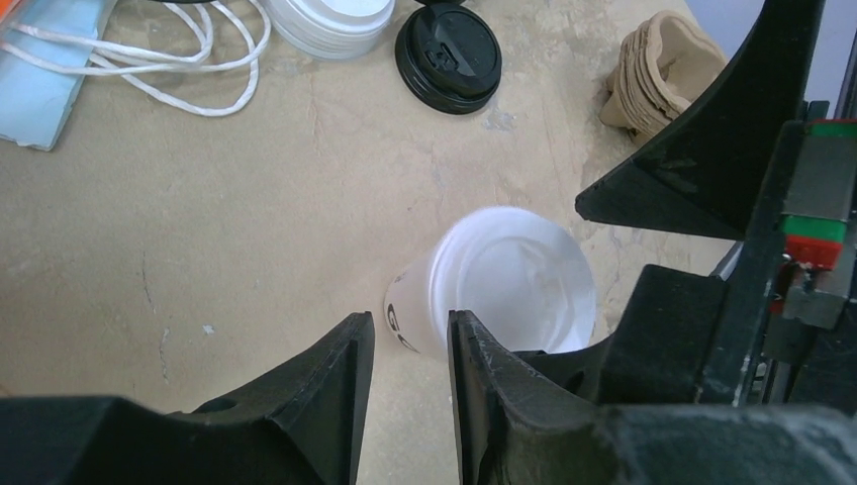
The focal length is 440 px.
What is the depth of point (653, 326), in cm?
6.5
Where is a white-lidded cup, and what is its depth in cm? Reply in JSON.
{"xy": [504, 270], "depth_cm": 18.1}
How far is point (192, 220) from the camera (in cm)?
26.1
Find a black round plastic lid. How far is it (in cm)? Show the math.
Pixel: (448, 47)
Edge pixels: (404, 24), (495, 92)
Apparent size = sqrt((495 - 404)**2 + (92 - 24)**2) = 114 px
True size ~ 8.7 cm
Distance from the camera = focal length * true size / apparent size = 440 * 8.7 / 114 = 33.6 cm
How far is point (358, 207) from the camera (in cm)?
30.5
